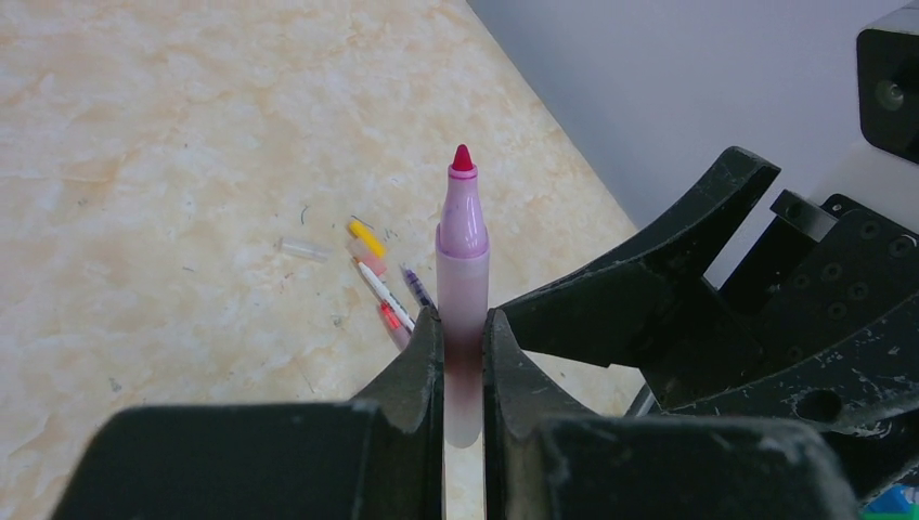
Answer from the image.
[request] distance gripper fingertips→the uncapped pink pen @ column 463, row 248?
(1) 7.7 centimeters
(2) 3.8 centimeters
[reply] 2
